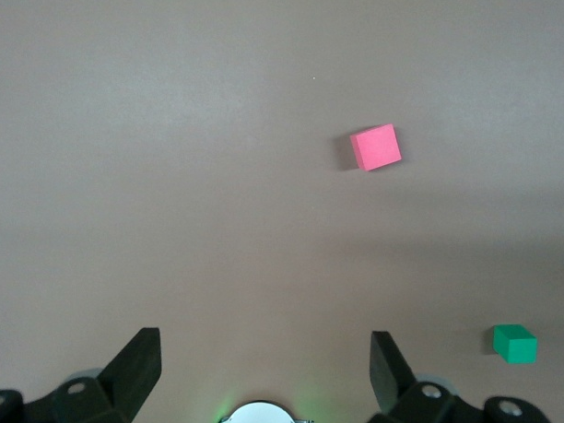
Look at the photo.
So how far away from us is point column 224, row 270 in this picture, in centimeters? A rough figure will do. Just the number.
67
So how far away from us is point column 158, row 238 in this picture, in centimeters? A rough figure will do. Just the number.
67
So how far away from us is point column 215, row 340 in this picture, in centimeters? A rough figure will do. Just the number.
70
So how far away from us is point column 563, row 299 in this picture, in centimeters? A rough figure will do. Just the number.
66
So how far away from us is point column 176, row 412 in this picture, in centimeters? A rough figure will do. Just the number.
74
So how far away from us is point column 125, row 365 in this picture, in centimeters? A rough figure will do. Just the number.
12
